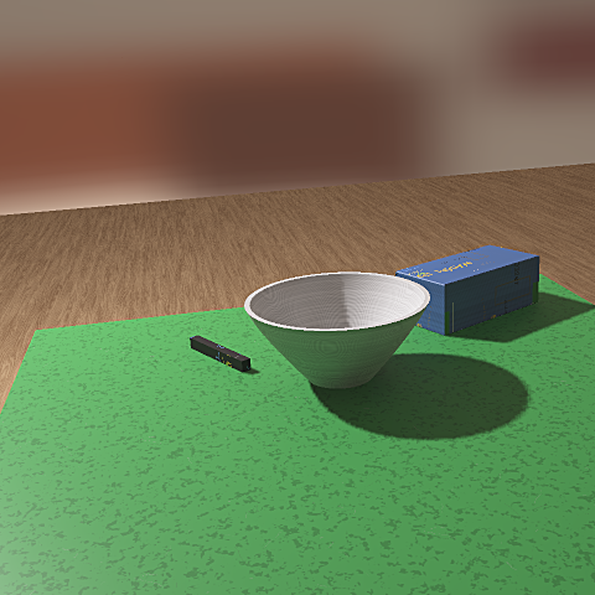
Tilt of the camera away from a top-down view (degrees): 72
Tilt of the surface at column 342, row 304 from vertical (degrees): 34
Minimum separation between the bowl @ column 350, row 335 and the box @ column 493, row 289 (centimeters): 5.3
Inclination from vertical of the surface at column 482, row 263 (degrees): 90
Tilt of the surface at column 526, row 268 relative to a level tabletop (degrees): 89
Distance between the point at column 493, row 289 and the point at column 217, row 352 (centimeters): 26.5
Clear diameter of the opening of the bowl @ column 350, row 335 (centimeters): 13.8
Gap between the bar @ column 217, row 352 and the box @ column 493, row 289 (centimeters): 17.0
